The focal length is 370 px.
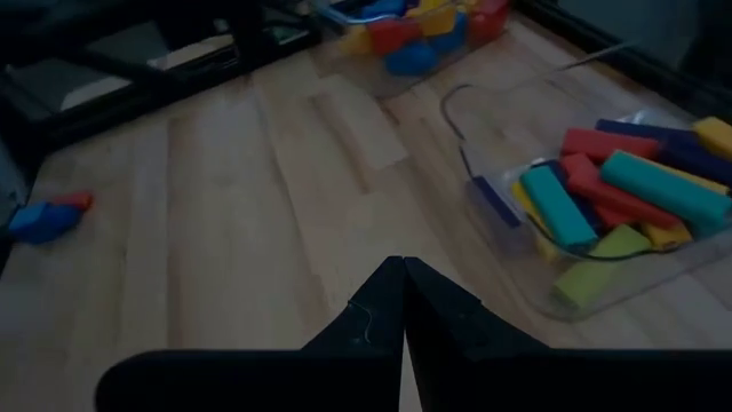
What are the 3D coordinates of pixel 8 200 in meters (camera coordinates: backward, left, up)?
(-0.485, 0.478, 0.011)

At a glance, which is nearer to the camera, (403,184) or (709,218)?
(709,218)

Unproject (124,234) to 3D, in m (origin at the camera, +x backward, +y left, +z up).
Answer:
(-0.414, 0.277, -0.028)

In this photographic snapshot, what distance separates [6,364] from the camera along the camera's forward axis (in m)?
0.339

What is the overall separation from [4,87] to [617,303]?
793 millimetres

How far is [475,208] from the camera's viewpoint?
0.336 meters

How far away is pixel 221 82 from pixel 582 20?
20.27 inches

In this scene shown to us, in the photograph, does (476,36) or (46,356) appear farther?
(476,36)

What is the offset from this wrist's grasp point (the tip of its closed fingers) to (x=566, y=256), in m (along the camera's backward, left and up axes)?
(-0.168, -0.136, -0.017)

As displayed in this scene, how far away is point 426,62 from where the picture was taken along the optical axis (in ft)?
1.543

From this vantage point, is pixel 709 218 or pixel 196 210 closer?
pixel 709 218

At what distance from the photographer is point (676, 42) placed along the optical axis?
1.243 ft

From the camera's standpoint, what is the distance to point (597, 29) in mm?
436

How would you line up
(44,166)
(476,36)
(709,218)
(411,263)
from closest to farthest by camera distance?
1. (411,263)
2. (709,218)
3. (476,36)
4. (44,166)

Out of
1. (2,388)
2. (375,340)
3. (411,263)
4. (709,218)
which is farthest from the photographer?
(2,388)

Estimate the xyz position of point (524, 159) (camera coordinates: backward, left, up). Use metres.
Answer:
(-0.360, -0.149, 0.048)

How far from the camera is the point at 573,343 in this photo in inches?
9.92

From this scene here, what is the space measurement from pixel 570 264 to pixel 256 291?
0.261m

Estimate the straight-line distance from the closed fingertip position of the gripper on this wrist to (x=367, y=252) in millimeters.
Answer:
225

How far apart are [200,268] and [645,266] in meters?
0.380

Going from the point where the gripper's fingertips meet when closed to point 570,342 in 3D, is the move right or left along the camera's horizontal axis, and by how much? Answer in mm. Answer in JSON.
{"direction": "right", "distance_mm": 126}

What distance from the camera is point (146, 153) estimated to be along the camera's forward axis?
0.505m

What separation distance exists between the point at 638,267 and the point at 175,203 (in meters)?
0.455

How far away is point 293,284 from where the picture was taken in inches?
12.93

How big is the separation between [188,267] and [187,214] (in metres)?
0.073

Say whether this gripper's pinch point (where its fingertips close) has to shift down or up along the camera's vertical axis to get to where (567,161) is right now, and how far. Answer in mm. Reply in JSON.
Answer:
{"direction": "up", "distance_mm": 59}

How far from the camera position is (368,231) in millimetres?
346
